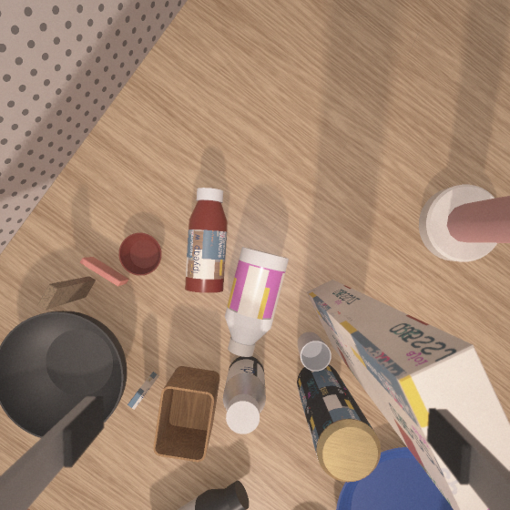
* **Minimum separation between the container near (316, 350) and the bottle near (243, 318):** 4.0 centimetres
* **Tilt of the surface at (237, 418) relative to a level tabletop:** 0 deg
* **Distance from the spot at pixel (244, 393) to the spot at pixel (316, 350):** 12.1 centimetres
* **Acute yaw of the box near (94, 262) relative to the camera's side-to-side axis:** 32 deg
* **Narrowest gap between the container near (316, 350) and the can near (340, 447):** 0.5 centimetres
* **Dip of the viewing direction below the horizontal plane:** 88 deg
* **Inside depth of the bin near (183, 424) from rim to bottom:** 5.3 centimetres
